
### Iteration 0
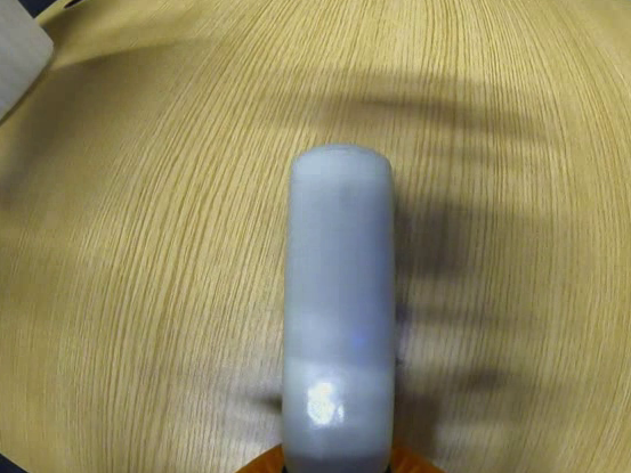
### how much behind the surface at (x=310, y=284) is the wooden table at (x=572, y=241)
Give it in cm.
Around 3.7 centimetres

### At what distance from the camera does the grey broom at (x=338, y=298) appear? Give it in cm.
Around 9.8 centimetres

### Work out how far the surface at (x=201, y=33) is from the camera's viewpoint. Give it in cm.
Around 21.6 centimetres


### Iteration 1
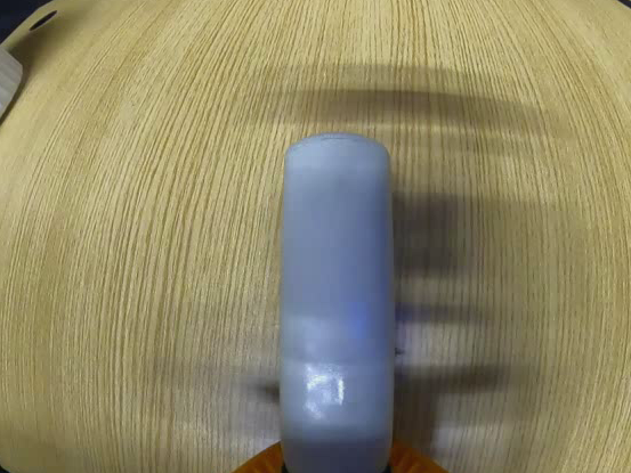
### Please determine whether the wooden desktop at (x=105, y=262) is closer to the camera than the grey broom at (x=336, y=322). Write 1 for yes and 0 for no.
0

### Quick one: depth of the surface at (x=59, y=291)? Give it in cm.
Around 16.9 centimetres

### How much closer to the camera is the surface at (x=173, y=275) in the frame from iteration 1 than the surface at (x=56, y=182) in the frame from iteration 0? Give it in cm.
3.2 centimetres


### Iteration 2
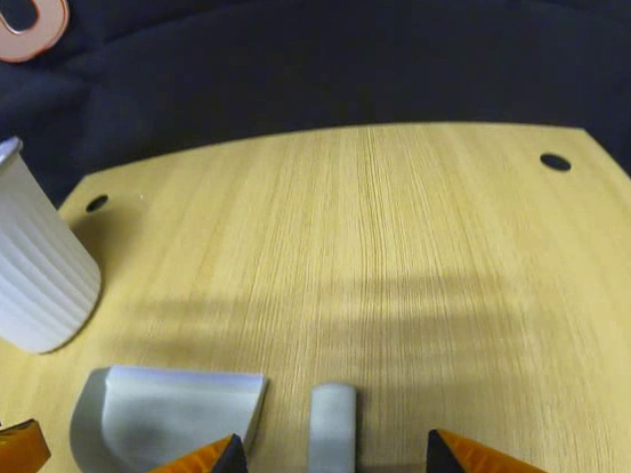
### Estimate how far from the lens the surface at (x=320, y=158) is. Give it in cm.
Around 52.3 centimetres

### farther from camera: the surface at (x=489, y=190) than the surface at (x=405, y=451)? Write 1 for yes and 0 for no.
1

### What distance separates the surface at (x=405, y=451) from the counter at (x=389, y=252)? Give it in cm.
Around 22.3 centimetres

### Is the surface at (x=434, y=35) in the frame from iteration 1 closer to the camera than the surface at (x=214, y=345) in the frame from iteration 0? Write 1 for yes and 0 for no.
0

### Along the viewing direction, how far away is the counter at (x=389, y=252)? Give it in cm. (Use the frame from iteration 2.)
Around 37.4 centimetres

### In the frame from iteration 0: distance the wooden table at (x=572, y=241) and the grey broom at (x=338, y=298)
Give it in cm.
Around 12.0 centimetres

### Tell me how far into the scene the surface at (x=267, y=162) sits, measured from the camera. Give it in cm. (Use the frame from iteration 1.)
Around 17.1 centimetres

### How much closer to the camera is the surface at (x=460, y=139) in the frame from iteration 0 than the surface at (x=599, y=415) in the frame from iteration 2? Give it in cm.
3.7 centimetres

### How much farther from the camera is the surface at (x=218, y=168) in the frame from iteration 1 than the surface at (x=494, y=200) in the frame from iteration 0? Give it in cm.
2.3 centimetres

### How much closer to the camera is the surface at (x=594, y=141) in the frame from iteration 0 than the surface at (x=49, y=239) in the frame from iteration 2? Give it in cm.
15.5 centimetres

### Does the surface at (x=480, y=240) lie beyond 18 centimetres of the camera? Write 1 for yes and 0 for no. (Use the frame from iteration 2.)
1

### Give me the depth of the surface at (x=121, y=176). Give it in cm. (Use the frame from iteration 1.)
Around 18.2 centimetres

